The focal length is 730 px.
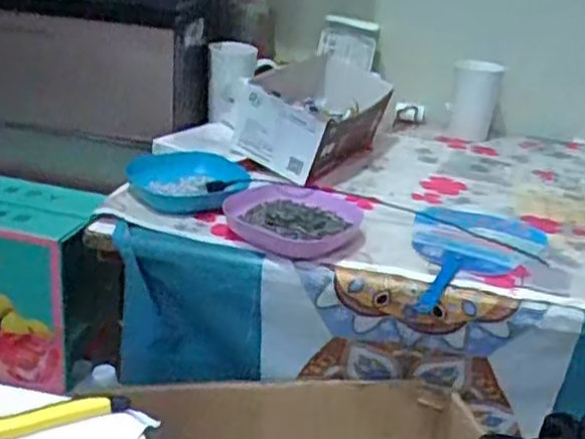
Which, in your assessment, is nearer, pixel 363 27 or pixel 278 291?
pixel 278 291

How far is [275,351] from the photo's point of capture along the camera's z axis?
2.623ft

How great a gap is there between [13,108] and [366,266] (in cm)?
58.8

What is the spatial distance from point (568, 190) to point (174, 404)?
596 mm

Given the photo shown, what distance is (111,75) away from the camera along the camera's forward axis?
992mm

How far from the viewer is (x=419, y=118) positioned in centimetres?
118.0

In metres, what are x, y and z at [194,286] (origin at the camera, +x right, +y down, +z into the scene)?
(-0.103, 0.071, 0.772)

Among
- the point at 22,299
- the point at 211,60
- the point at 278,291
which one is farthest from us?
the point at 211,60

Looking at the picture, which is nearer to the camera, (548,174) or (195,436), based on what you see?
(195,436)

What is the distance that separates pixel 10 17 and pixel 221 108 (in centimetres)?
30.2

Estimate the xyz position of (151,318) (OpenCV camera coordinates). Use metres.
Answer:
(-0.155, 0.109, 0.804)

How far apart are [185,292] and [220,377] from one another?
0.114 meters

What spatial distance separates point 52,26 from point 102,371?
485 mm

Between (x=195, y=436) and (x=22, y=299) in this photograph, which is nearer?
(x=195, y=436)

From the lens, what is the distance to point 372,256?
0.768 metres

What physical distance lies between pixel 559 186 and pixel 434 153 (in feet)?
0.600

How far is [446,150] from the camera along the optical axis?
3.645ft

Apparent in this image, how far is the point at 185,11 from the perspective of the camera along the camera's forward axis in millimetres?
984

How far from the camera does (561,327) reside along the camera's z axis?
0.716 metres

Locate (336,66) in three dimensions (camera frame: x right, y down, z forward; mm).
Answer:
(65, -222, 1067)

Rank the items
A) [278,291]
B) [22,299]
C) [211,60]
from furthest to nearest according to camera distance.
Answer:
[211,60] → [22,299] → [278,291]

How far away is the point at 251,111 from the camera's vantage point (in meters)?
0.901

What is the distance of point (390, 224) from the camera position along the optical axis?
0.842 metres
